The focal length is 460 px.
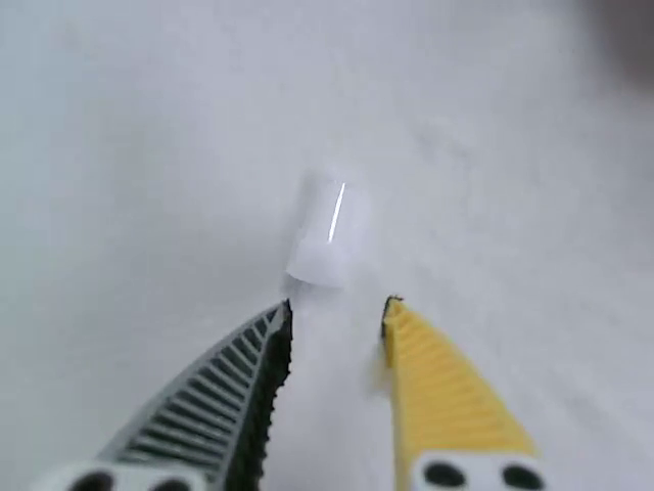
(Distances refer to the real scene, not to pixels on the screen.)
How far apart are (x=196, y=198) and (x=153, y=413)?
13.6 cm

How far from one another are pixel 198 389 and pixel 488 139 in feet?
0.435

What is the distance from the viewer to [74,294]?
241 millimetres

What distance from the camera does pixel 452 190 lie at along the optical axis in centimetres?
17.6

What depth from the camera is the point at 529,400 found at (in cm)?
17.4

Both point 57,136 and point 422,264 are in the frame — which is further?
point 57,136

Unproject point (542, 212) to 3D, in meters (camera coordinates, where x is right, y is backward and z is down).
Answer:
(0.077, -0.167, -0.013)

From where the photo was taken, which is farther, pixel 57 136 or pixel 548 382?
pixel 57 136

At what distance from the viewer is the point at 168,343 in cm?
22.4

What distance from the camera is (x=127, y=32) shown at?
0.710 ft

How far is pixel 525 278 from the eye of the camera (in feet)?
0.560

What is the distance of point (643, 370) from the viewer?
0.161 metres

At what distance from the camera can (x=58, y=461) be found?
0.842 ft

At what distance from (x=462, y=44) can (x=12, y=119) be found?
8.96 inches

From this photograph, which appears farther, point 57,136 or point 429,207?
point 57,136

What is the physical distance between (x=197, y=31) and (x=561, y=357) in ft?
0.654

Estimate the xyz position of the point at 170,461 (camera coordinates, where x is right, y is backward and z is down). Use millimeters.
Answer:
(-27, -80, 37)

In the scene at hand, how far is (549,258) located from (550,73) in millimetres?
65

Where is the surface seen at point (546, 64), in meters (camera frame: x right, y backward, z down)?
(0.077, -0.163, -0.064)

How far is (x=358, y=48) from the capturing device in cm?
18.2

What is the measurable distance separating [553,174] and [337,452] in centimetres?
14.3
